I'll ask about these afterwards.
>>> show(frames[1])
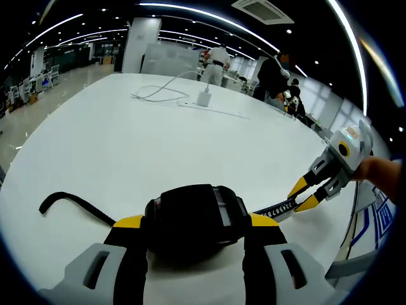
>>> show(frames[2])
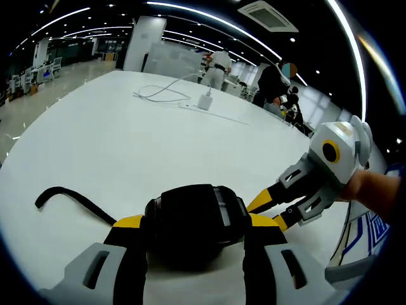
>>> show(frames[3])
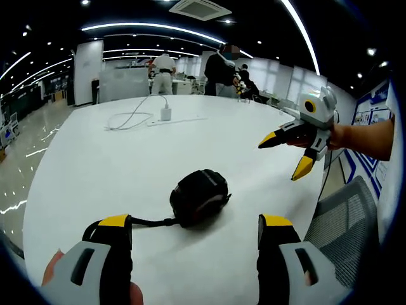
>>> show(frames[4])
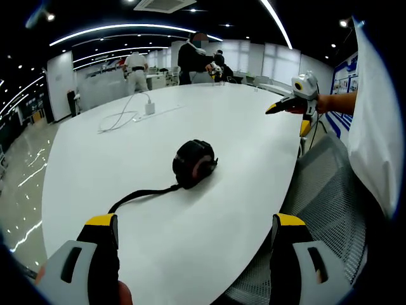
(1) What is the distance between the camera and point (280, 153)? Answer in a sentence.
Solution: The depth is 38.5 centimetres.
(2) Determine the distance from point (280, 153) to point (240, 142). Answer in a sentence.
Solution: I get 14.5 centimetres.
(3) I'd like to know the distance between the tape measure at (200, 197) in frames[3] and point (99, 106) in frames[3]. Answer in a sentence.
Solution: I get 93.5 centimetres.
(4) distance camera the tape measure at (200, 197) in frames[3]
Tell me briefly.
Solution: 15.7 centimetres, roughly.
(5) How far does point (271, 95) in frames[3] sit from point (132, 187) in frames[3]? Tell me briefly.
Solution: Around 576.4 centimetres, point to point.
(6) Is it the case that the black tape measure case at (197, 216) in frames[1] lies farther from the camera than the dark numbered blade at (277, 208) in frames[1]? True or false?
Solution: False
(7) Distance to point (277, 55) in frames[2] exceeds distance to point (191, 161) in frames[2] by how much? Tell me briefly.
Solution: Close to 296.6 centimetres.
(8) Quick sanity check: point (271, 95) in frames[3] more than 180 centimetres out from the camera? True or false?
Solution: True
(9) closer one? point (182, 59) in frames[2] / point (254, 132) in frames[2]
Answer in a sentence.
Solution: Point (254, 132) in frames[2] is closer to the camera.
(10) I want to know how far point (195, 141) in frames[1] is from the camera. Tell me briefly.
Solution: Looks like 28.2 centimetres.
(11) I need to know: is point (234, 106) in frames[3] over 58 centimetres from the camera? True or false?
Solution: True
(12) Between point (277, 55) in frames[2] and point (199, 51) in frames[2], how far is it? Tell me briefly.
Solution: Straight line: 367.6 centimetres.
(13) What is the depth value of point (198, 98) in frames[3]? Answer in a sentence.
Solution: It's roughly 107.3 centimetres from the lens.
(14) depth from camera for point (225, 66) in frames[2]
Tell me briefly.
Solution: 236.8 centimetres, roughly.
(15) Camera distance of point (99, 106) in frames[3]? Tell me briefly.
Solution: 68.4 centimetres or so.
